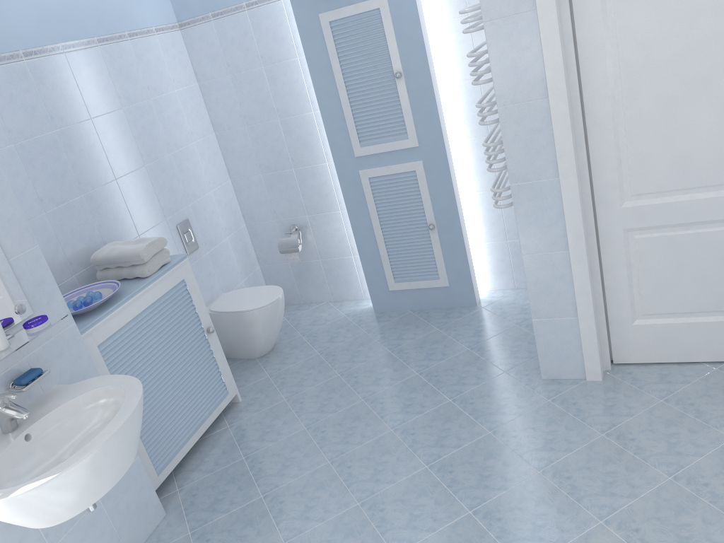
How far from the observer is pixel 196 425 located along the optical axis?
3.21 m

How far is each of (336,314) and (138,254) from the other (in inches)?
65.1

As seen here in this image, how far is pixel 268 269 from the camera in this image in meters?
4.59

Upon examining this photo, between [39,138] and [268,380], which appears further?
[268,380]

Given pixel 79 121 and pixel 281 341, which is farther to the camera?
pixel 281 341

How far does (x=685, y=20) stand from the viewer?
7.60 ft

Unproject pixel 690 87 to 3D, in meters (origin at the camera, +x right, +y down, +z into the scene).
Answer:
(1.26, -0.71, 2.40)

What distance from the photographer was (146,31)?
12.1ft

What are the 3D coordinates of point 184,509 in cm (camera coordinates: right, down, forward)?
(-80, 107, 283)

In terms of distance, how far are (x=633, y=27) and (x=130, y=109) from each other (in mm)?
2607

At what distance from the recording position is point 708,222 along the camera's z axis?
2597 mm

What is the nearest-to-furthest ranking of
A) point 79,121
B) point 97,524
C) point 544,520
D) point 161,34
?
1. point 544,520
2. point 97,524
3. point 79,121
4. point 161,34

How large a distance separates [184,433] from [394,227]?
1.70 m

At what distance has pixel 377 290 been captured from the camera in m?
4.12

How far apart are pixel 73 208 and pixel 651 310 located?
2.81 m

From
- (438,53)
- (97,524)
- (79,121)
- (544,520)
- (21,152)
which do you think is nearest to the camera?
(544,520)

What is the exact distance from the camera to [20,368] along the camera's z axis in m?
2.23

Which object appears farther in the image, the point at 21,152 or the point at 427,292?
the point at 427,292

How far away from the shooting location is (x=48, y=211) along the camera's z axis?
299 cm

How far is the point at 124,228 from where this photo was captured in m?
3.42

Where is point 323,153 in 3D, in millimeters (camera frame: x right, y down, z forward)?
(-248, -761, 4030)

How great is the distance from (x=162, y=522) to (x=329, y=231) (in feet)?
7.03

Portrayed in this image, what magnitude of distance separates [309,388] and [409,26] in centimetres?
204
